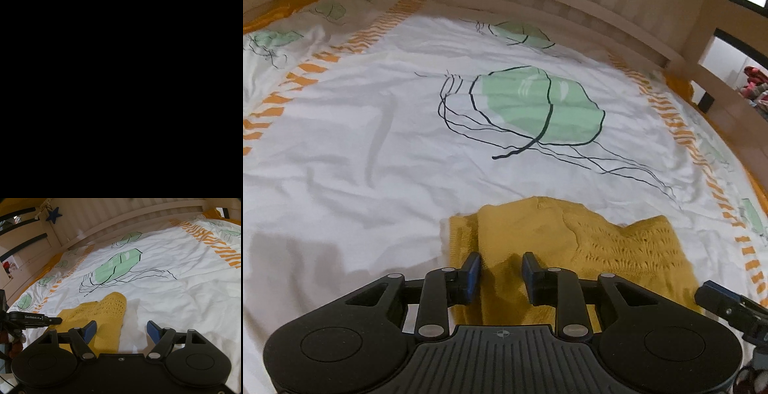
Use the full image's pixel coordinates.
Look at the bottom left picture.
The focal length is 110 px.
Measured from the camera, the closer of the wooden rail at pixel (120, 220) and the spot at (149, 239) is the spot at (149, 239).
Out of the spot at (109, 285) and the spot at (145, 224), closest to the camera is the spot at (109, 285).
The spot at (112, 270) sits 419 mm from the camera.
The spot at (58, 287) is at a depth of 555 mm.
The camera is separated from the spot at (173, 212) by 791 mm.
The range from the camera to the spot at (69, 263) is 890 mm.
